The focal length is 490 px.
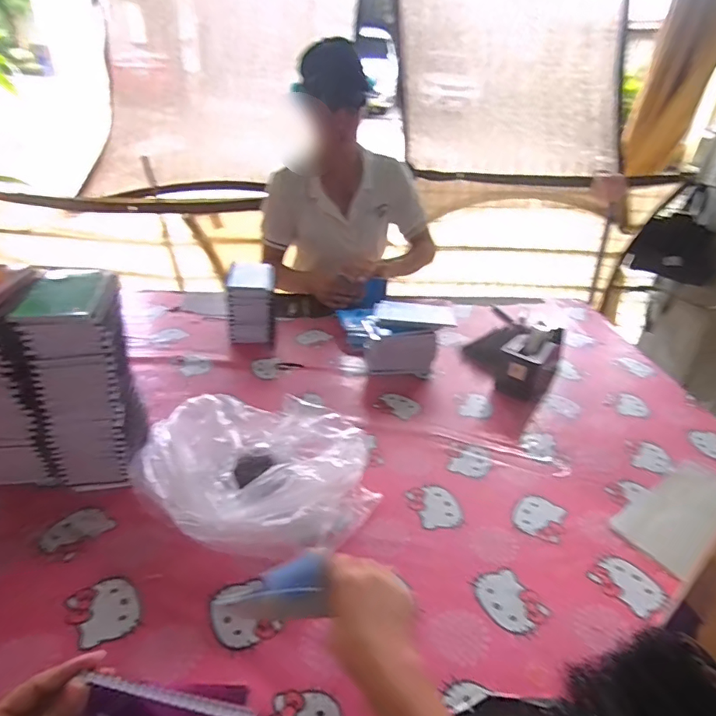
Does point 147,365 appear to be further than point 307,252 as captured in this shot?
No

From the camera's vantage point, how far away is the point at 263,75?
1.82 metres

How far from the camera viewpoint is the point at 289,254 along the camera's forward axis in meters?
1.45

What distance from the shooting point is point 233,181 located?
1736 millimetres

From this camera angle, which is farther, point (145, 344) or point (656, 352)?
point (656, 352)

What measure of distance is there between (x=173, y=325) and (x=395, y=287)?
1208 mm

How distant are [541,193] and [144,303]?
4.783 feet

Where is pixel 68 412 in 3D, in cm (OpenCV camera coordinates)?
(-37.0, 7.0, 62.5)

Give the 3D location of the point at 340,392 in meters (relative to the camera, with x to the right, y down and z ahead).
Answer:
(-0.035, 0.069, 0.976)

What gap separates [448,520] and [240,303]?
615 mm

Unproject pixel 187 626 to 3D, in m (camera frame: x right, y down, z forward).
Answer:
(-0.191, 0.299, 0.547)

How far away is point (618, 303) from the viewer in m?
2.21

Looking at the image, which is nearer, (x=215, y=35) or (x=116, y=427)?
(x=116, y=427)

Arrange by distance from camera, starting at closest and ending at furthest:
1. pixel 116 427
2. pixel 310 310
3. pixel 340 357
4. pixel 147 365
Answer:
1. pixel 116 427
2. pixel 147 365
3. pixel 340 357
4. pixel 310 310

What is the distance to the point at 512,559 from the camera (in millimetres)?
653

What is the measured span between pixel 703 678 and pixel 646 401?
0.59m

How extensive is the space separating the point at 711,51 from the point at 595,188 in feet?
2.79

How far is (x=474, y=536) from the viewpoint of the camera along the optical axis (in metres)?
0.68

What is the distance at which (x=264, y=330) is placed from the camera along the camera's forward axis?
3.487ft

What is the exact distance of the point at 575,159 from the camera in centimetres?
184.1

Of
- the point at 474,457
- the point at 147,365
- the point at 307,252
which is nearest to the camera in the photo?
the point at 474,457

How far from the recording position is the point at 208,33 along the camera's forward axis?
1.65m

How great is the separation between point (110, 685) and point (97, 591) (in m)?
0.27
